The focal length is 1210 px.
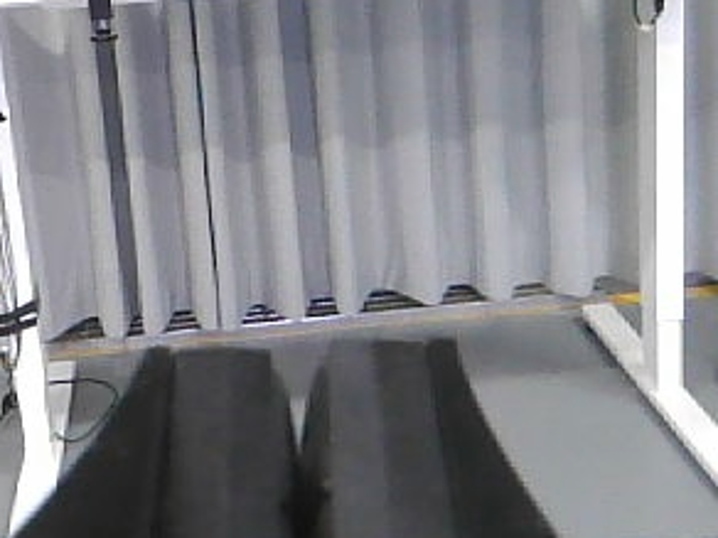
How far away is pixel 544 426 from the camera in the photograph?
208.8 centimetres

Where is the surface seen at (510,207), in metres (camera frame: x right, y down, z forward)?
(0.302, -0.124, 2.442)

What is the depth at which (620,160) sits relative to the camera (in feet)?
8.024

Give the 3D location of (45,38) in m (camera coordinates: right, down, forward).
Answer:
(-0.582, -0.427, 2.196)

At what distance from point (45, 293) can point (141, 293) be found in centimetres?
18.6

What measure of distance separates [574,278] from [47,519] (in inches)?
96.09

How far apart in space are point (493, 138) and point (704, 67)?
446 millimetres

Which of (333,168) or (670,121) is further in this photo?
(333,168)

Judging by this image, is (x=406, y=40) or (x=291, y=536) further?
(x=406, y=40)

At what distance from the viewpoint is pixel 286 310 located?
2.428m

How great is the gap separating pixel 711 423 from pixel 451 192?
0.680 m

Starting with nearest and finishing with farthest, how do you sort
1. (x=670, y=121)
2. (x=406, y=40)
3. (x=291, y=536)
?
(x=291, y=536) → (x=670, y=121) → (x=406, y=40)

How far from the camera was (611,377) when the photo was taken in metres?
2.240

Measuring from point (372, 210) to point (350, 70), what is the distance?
29.8 cm

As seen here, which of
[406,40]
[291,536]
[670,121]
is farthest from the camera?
[406,40]

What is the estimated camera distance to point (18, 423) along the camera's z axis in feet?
7.049

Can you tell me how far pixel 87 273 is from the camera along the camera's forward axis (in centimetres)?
237.8

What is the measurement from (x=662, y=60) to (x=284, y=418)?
1863mm

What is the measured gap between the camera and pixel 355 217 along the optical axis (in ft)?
7.847

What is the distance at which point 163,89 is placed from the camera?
87.71 inches

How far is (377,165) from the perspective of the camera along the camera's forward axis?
2.384m

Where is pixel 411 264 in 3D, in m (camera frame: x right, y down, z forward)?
(0.106, -0.011, 2.447)

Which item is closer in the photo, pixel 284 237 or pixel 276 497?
pixel 276 497
